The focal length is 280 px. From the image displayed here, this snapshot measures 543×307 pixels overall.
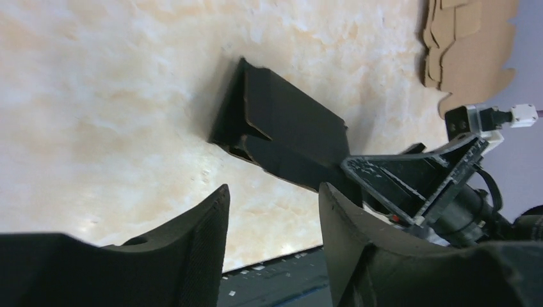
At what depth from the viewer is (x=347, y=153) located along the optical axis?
0.29 metres

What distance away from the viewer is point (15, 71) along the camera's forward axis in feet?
0.57

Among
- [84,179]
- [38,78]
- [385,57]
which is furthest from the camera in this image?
[385,57]

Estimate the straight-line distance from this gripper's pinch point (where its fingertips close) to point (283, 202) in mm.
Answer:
179

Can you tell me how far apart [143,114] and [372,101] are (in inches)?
11.28

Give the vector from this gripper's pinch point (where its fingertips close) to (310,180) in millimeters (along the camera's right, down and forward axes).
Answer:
(28, 3, 75)

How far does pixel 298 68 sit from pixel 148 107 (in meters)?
0.16

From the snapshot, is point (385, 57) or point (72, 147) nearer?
point (72, 147)

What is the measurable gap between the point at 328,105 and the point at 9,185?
295mm

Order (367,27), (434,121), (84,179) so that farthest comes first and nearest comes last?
1. (434,121)
2. (367,27)
3. (84,179)

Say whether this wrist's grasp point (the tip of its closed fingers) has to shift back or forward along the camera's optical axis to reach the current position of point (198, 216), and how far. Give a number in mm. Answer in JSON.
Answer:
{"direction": "back", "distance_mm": 53}

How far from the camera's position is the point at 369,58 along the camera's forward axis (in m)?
0.35

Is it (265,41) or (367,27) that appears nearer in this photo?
(265,41)

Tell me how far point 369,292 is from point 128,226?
225 millimetres

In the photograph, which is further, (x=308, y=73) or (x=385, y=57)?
(x=385, y=57)

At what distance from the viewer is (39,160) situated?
0.19 m

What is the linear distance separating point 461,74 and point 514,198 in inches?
12.35

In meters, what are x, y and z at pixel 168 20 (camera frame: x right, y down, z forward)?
(-0.085, -0.105, 0.216)

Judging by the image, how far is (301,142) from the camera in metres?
0.24

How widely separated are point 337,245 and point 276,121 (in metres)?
0.15

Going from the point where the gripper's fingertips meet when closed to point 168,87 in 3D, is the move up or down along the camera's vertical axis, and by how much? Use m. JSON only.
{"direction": "up", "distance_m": 0.074}

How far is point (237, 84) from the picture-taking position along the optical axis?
0.827 ft

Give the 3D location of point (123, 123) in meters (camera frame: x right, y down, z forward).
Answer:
(-0.119, -0.023, 0.214)

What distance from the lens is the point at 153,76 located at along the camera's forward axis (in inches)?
8.62

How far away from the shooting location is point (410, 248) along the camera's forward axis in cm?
6.7

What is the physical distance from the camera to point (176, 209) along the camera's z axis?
0.25m

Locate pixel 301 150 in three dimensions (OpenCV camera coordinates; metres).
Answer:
(0.021, -0.003, 0.232)
